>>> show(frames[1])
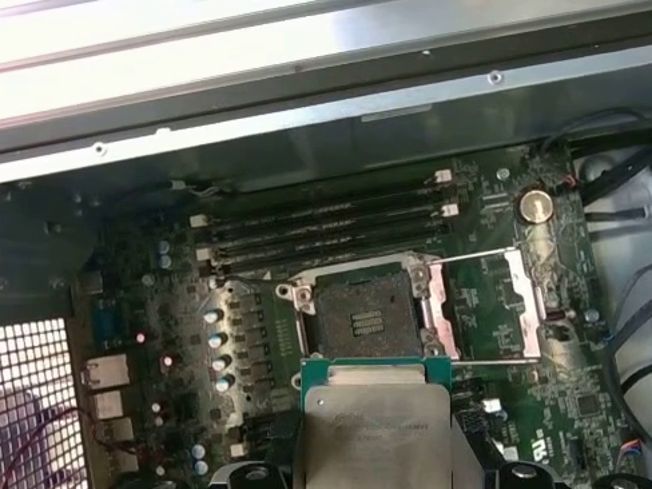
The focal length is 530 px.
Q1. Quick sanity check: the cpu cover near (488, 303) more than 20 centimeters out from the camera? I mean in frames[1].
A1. Yes.

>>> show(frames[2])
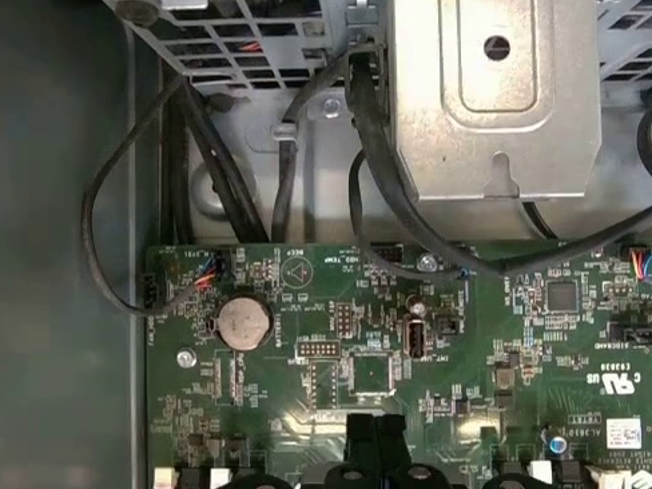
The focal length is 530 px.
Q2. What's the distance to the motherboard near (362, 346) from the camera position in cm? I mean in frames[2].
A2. 20.6

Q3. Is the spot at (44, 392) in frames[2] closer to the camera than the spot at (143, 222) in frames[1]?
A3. Yes.

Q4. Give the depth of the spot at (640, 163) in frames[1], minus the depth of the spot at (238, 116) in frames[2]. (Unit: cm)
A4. 9.7

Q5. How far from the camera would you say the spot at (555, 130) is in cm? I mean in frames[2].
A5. 12.1

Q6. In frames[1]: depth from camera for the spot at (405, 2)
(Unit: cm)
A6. 35.1

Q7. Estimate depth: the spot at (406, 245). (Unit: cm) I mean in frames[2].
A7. 20.5

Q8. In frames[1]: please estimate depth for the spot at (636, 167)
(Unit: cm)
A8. 32.3

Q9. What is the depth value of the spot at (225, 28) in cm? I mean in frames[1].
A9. 36.0

